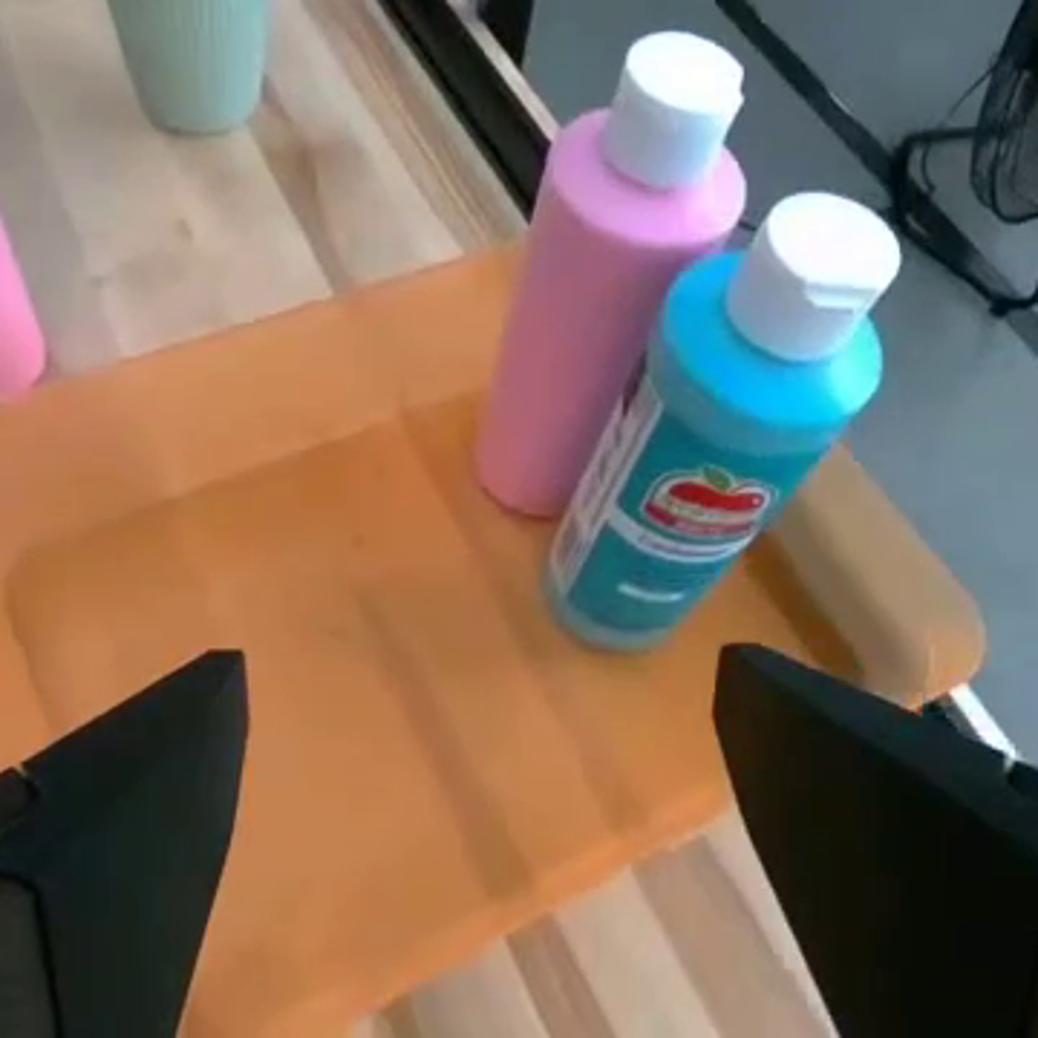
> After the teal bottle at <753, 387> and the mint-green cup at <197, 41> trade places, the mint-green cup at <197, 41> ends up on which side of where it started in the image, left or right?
right
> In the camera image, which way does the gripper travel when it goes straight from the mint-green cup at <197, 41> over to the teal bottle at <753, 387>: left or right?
right
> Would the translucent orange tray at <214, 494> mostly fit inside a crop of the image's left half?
yes
